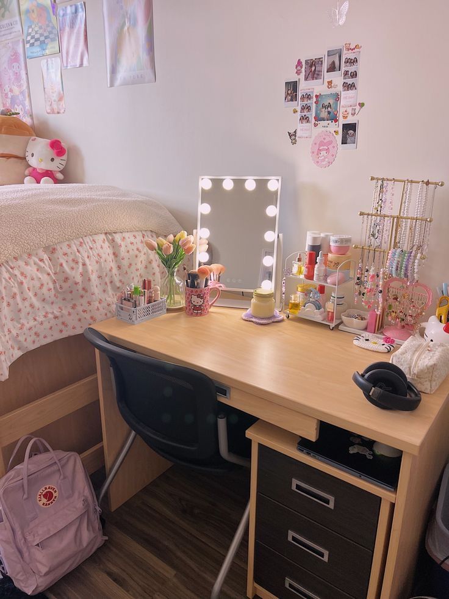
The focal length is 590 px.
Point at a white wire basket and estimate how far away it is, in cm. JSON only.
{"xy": [141, 312], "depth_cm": 190.3}
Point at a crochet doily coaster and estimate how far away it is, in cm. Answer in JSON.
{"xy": [262, 320], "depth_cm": 192.4}
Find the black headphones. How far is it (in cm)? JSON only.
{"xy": [387, 387], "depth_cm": 144.2}
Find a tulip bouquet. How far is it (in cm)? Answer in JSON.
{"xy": [171, 263], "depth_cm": 202.3}
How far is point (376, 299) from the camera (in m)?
1.834
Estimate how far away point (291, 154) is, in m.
1.992
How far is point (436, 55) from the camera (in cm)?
166.3
